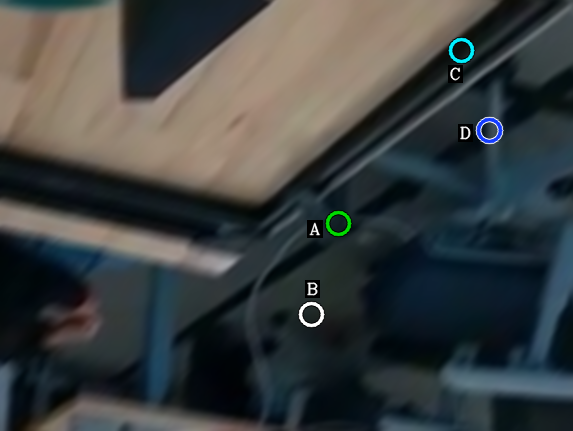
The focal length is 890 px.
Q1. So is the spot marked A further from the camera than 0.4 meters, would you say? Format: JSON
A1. {"result": true}

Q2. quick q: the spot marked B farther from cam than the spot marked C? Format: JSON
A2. {"result": true}

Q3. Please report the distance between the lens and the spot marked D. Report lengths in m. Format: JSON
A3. {"result_m": 2.33}

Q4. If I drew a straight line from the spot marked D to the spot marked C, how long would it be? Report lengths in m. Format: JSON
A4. {"result_m": 1.74}

